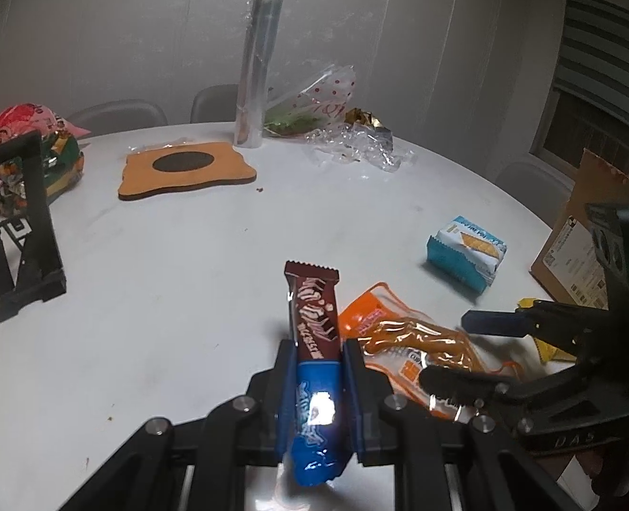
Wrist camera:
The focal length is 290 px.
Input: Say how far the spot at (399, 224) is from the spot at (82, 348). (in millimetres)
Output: Best guess: 342 mm.
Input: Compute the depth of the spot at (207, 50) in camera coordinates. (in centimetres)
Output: Around 81.5 cm.
